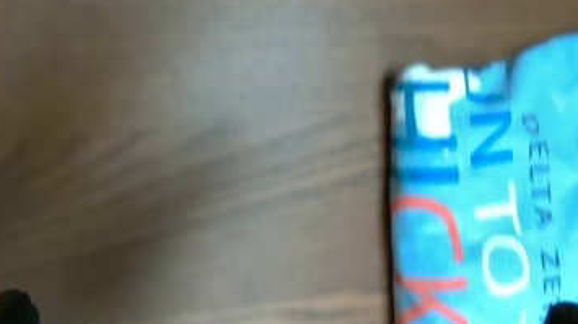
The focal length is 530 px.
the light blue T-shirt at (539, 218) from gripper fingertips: 0.301 metres
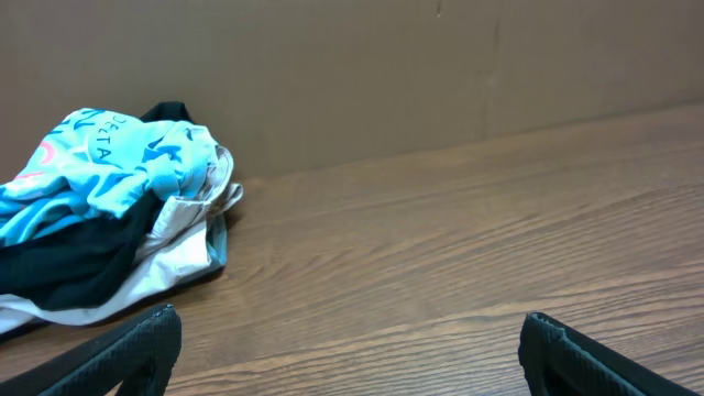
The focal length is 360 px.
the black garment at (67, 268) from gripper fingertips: 0.332 metres
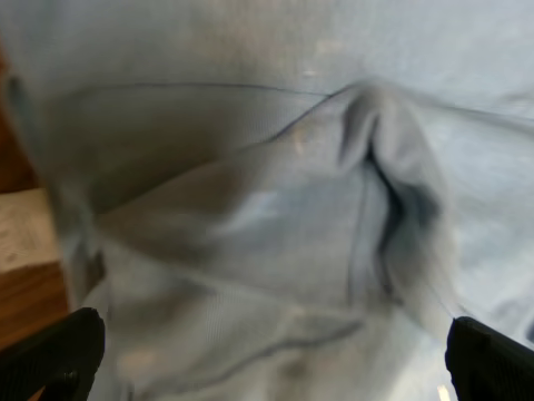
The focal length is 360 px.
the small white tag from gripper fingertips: 0.099 metres
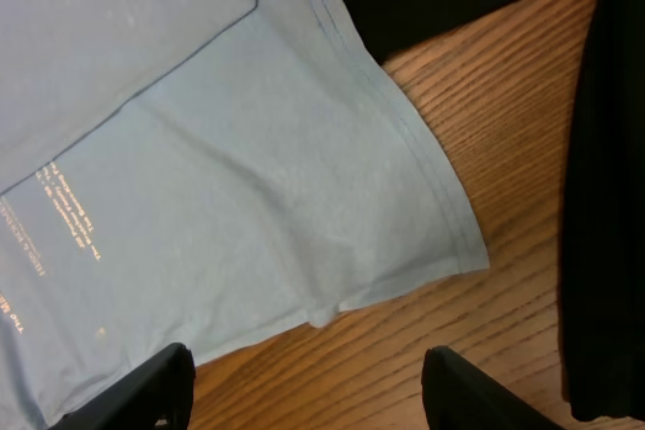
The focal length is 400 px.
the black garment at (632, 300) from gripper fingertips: 0.188 metres
